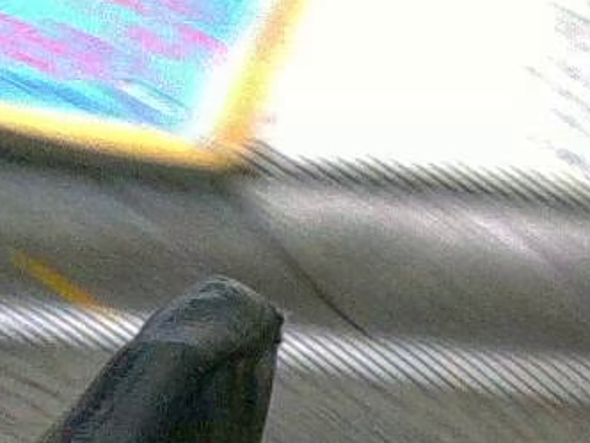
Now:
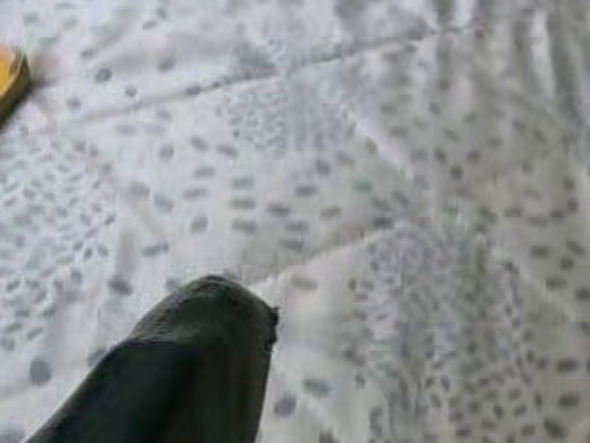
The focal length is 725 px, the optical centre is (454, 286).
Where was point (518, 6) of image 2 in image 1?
out of view
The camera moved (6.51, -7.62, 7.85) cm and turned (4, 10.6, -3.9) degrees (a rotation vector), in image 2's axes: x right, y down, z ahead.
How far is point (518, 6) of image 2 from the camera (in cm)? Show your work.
Same point in image 1: out of view, so can't triangulate
Depth by eye ≈ 43.5 cm
